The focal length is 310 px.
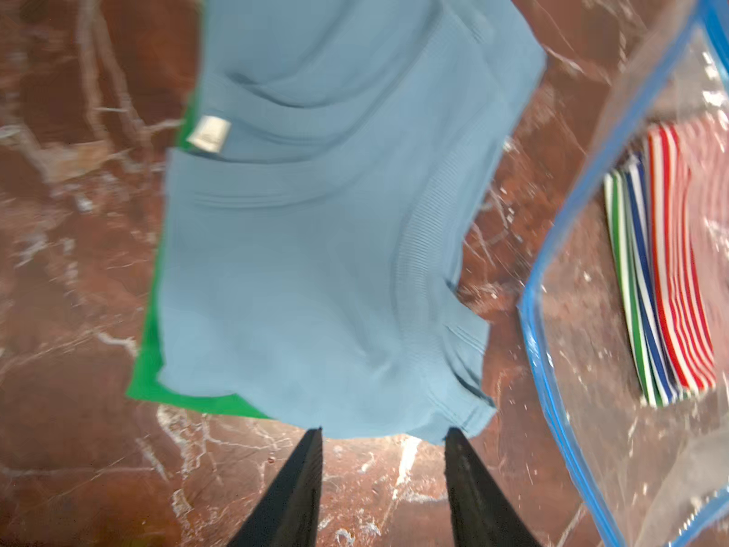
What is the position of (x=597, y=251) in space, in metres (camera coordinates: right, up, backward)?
(0.193, 0.017, -0.242)

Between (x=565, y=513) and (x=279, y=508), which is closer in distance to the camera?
(x=279, y=508)

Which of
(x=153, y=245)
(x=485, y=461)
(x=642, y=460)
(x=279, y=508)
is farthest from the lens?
(x=642, y=460)

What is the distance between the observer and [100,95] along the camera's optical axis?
0.593 feet

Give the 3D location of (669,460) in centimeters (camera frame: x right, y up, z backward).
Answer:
(28.8, -16.5, -27.2)

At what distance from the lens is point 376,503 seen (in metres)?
0.226

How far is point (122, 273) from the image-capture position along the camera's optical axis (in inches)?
7.44

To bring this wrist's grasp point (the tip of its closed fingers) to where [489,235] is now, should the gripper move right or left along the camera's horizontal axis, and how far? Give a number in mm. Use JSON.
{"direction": "right", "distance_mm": 88}

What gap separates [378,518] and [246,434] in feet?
0.378

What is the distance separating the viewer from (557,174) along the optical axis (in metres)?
0.231

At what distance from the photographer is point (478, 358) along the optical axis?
19.1 cm

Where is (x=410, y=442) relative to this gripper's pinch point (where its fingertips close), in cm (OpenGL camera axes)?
(2.9, -6.8, -13.2)

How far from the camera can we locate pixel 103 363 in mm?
191

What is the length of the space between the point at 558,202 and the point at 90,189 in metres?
0.313

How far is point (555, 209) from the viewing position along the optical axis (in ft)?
0.766

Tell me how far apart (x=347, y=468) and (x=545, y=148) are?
26.8 centimetres

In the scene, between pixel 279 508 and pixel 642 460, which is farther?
pixel 642 460

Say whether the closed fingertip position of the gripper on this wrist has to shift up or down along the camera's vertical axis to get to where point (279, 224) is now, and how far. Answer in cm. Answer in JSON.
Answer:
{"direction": "up", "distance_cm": 7.5}

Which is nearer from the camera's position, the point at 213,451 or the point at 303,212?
the point at 303,212

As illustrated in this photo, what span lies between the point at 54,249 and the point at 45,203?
0.024 m

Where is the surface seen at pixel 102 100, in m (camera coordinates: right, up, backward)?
(-0.147, 0.091, -0.181)

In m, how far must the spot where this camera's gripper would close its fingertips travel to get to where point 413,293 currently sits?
0.101

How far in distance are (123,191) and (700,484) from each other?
536 mm

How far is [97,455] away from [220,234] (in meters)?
0.150

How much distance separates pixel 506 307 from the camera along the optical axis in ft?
0.763

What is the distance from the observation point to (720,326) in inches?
9.67

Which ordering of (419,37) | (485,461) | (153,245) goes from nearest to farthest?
(419,37)
(153,245)
(485,461)
